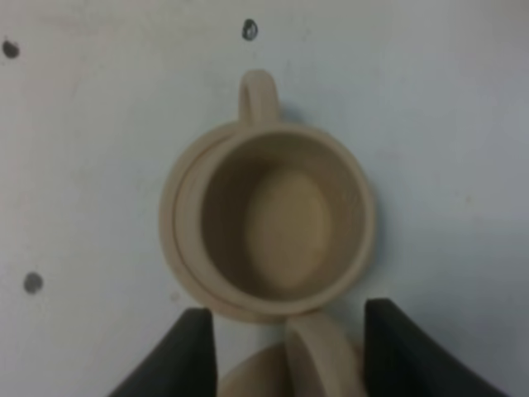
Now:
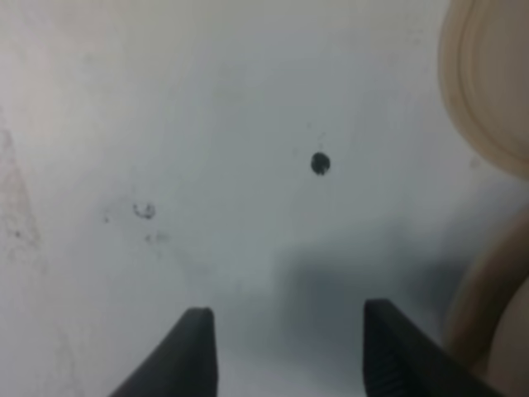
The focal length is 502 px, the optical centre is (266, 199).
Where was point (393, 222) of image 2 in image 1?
[96, 347]
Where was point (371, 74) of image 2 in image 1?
[94, 211]
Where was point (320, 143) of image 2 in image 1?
[36, 265]
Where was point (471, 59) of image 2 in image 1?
[175, 211]
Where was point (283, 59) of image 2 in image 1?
[14, 186]
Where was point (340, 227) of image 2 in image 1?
[44, 349]
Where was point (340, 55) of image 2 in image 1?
[68, 192]
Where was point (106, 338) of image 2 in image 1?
out of view
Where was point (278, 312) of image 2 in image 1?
out of view
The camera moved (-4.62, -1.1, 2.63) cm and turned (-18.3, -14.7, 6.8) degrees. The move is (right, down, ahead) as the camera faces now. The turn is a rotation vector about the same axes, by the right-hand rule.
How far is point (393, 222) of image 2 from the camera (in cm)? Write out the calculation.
Same point in image 1: (96, 347)
Lens distortion: small
Without the rotation = (96, 347) rotated by (18.3, 14.7, -6.8) degrees = (243, 189)
Disparity in x = 243 − 393 = -150 px
Pixels from centre = 243 − 266 = -23 px
Depth = (focal length × move right − pixels from centre × move ahead) / disparity = (502 × (-4.62) − (-23) × 2.63) / (-150) = (-2319.24 − (-60.49)) / (-150) = -2258.75 / (-150) = 15.1 cm
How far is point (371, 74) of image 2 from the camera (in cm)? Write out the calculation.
Same point in image 1: (94, 211)
Lens distortion: small
Without the rotation = (94, 211) rotated by (18.3, 14.7, -6.8) degrees = (219, 62)
Disparity in x = 219 − 371 = -152 px
Pixels from centre = 219 − 266 = -47 px
Depth = (focal length × move right − pixels from centre × move ahead) / disparity = (502 × (-4.62) − (-47) × 2.63) / (-152) = (-2319.24 − (-123.61)) / (-152) = -2195.63 / (-152) = 14.4 cm
